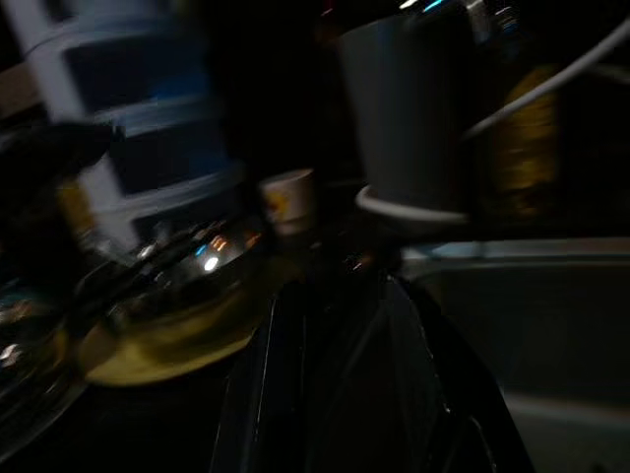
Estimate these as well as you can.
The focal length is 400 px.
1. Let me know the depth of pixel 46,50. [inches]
approx. 18 inches
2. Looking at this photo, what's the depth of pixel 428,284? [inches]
approx. 18 inches
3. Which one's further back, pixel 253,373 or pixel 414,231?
pixel 414,231
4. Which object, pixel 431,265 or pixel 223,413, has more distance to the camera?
pixel 431,265
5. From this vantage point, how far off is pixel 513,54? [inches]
approx. 17 inches
